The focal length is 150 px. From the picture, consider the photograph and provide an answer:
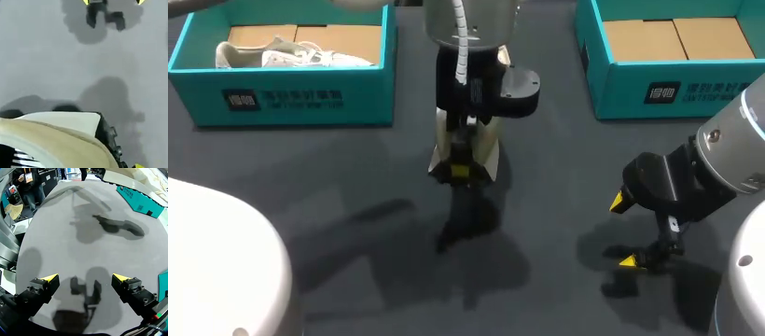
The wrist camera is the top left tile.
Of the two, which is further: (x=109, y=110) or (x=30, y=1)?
(x=30, y=1)

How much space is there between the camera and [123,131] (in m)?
0.315

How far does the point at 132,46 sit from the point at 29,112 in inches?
10.95

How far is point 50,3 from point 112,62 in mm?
235

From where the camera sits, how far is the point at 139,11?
1.146 feet

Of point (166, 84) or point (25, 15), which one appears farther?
point (25, 15)

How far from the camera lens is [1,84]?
34.8 cm

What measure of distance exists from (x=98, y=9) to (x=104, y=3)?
22 mm

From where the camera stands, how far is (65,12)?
36.0 centimetres

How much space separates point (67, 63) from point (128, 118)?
18.2 cm

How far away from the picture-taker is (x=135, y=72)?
33.0 cm

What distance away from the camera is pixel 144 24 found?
34.4cm

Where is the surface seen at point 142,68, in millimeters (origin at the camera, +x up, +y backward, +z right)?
(39, -331, 129)

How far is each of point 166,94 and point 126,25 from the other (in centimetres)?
19.3

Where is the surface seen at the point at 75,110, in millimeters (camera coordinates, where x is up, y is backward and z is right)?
(-55, -328, -19)

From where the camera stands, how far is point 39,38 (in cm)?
35.5

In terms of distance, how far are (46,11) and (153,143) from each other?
0.418 m

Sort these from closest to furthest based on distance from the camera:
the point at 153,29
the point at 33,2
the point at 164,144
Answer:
the point at 164,144 → the point at 153,29 → the point at 33,2

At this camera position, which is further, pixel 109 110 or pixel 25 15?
pixel 25 15

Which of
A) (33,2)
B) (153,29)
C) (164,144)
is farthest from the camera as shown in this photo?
(33,2)

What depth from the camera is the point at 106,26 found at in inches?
13.71

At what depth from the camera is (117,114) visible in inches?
12.65

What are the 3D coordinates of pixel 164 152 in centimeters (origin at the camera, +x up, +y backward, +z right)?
(-16.1, -30.1, 18.4)
